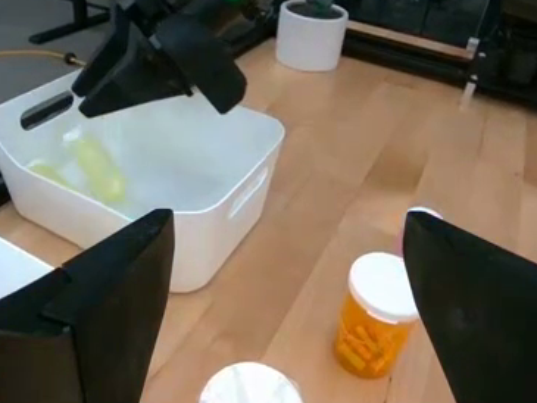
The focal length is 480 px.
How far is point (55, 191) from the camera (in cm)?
32.3
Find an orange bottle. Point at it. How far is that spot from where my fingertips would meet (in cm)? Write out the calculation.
Where the fingertips would meet: pixel (291, 237), depth ≈ 11.0 cm
Orange bottle: pixel (378, 312), depth ≈ 24.9 cm
Forward = object depth − fingertip depth = 24.9 − 11.0 = 13.9 cm
Right of the fingertips ≈ 5.9 cm
Down from the fingertips ≈ 6.4 cm
Distance = √(forward² + right² + down²) = √(13.9² + 5.9² + 6.4²) = 16.4 cm
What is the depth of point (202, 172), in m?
0.427
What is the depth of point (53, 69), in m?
2.524
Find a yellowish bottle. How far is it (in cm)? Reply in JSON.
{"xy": [84, 146], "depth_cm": 42.9}
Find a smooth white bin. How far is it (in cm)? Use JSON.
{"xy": [194, 155], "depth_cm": 42.6}
